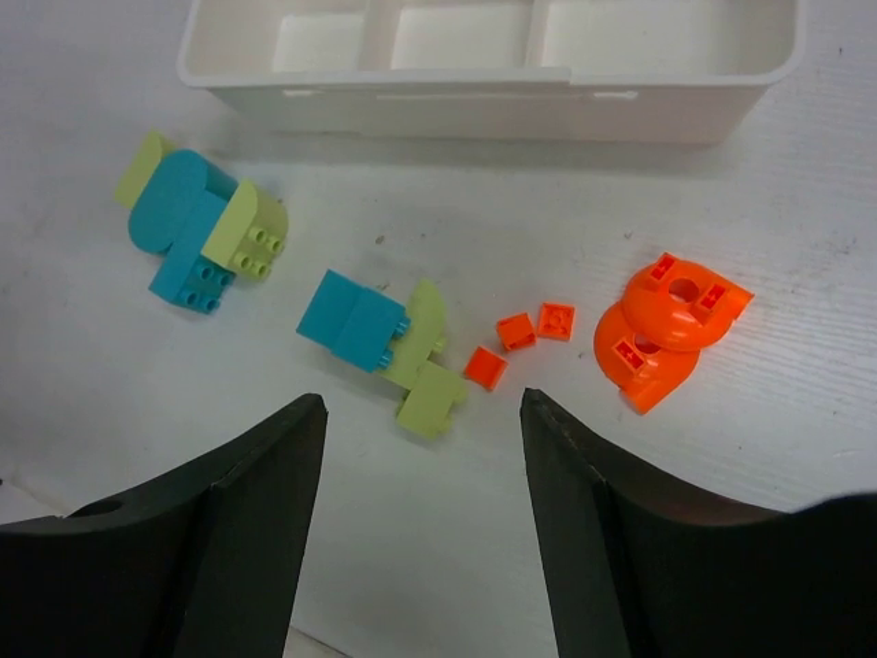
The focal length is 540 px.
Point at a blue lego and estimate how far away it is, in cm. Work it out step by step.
Pixel: (354, 321)
Edges: (338, 357), (371, 289)
Apparent size = √((371 - 338)² + (357 - 289)²) = 76 px
Physical size ≈ 3.1 cm
Distance = focal length · physical size / apparent size = 540 · 3.1 / 76 = 22.0 cm
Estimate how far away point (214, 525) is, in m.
0.08
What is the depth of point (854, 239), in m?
0.24
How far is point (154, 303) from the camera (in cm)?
33.0
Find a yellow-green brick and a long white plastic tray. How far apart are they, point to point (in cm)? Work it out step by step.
Yellow-green brick: pixel (248, 239), depth ≈ 28.8 cm
Long white plastic tray: pixel (598, 54), depth ≈ 28.1 cm
Offset in the image plane ≈ 20.8 cm
Depth offset = 28.8 - 28.1 = 0.7 cm
Straight-line distance = √(offset in the image plane² + depth offset²) = √(20.8² + 0.7²) = 20.8 cm
